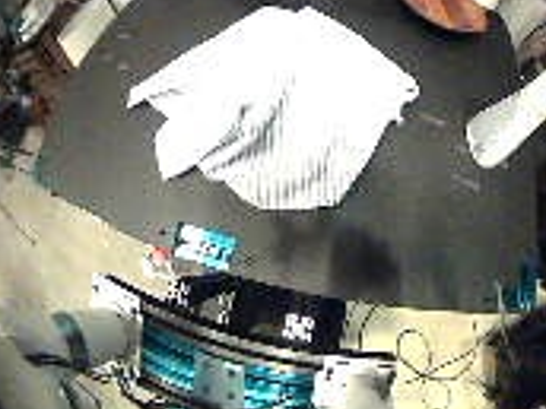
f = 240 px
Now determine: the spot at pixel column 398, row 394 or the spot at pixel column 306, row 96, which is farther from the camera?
The spot at pixel column 398, row 394.
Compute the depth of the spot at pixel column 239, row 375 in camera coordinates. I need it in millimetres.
Depth: 370 millimetres.
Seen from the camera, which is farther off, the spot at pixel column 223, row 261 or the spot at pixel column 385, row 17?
It's the spot at pixel column 385, row 17.
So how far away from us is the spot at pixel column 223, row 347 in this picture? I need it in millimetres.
Somewhere near 395 millimetres.
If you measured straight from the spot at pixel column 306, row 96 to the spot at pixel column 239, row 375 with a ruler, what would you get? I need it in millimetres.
The distance is about 464 millimetres.
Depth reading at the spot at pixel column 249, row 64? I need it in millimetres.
About 396 millimetres.
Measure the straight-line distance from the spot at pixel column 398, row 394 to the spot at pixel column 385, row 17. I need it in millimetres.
Somewhere around 1502 millimetres.
